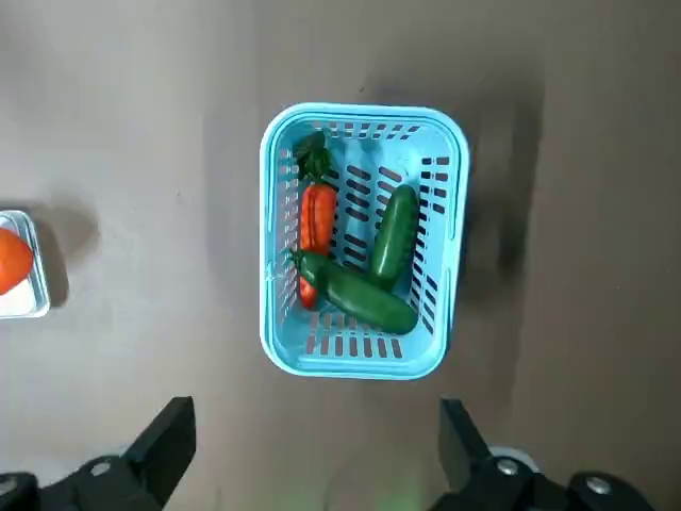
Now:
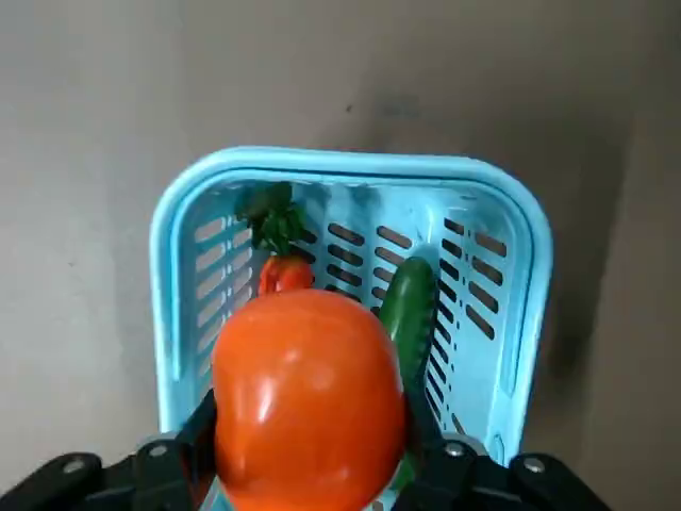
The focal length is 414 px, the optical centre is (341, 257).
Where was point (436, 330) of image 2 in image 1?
[418, 232]
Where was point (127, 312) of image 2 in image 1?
[213, 227]
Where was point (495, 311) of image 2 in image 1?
[445, 196]
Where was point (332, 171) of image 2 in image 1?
[353, 113]
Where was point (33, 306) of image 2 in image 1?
[152, 223]
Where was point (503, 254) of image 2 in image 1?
[448, 163]
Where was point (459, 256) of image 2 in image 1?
[429, 177]
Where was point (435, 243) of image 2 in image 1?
[417, 176]
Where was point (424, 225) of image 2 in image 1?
[409, 166]
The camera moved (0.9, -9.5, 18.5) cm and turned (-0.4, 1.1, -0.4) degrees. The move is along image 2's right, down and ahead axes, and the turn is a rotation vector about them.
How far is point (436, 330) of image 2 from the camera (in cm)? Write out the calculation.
In image 1: (418, 232)
Lens distortion: small
With the camera's turn undone = (418, 232) rotated by (0.4, -1.1, 0.4) degrees = (410, 230)
Disparity in y = 230 - 330 = -100 px
Pixels from centre = 230 - 257 = -27 px
Depth = (focal length × move down - pixels from centre × move ahead) / disparity = (414 × (-9.5) - (-27) × 18.5) / (-100) = (-3933 - (-499.5)) / (-100) = -3433.5 / (-100) = 34.3 cm
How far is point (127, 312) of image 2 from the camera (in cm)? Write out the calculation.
In image 1: (213, 227)
Lens distortion: small
With the camera's turn undone = (213, 227) rotated by (0.4, -1.1, 0.4) degrees = (204, 223)
Disparity in y = 223 - 312 = -89 px
Pixels from centre = 223 - 257 = -34 px
Depth = (focal length × move down - pixels from centre × move ahead) / disparity = (414 × (-9.5) - (-34) × 18.5) / (-89) = (-3933 - (-629)) / (-89) = -3304 / (-89) = 37.1 cm
